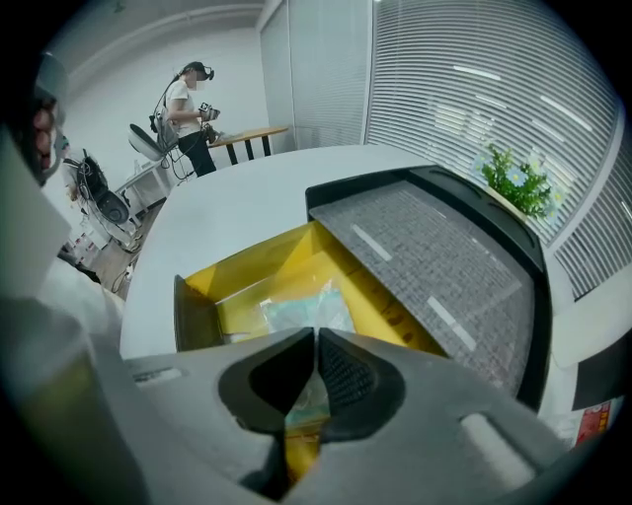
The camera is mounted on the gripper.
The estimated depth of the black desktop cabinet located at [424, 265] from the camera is 8 cm.
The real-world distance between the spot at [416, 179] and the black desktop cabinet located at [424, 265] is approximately 14 cm.
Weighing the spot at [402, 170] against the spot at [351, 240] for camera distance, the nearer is the spot at [351, 240].
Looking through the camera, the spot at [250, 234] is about 20 cm away.
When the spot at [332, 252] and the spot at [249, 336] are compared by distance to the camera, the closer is the spot at [249, 336].
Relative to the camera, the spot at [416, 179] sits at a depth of 16 cm.
